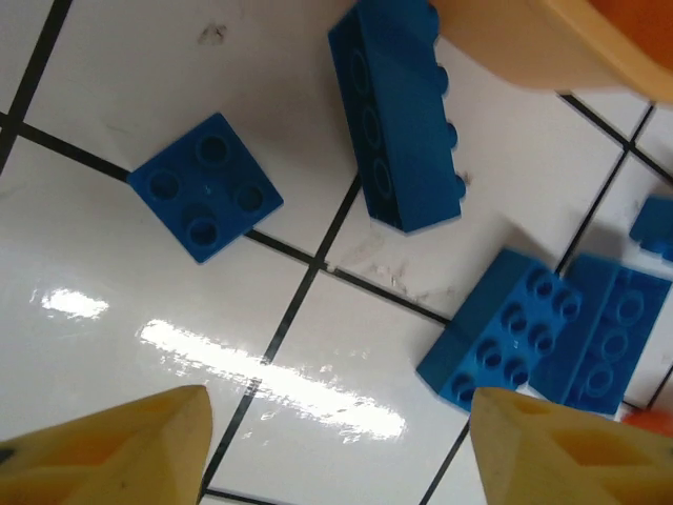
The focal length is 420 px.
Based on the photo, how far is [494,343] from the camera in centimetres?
15.6

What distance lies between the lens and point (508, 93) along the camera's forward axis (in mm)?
153

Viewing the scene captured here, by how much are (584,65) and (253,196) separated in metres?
0.096

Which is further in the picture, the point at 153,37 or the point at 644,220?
the point at 644,220

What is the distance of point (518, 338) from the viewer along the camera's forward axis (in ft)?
0.518

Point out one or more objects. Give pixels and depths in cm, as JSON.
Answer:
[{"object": "long blue brick", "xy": [400, 116], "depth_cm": 11.3}, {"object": "square blue brick", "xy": [204, 187], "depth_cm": 11.6}, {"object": "orange tray", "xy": [547, 42], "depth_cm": 10.9}]

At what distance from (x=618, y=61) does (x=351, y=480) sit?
17.3cm

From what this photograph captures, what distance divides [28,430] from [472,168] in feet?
0.593

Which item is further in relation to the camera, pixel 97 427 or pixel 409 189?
pixel 409 189

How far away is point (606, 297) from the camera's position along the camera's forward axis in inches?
6.26

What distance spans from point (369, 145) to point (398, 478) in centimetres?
14.5

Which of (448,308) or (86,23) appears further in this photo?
(448,308)

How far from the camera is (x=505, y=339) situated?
15.6 cm

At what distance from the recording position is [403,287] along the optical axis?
0.530 feet

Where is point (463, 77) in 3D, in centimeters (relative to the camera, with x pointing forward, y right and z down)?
(14.7, 4.6, -6.3)

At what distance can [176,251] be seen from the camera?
0.137m

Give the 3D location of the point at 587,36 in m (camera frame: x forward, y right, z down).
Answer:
(0.084, 0.052, -0.045)

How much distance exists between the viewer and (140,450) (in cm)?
6.4
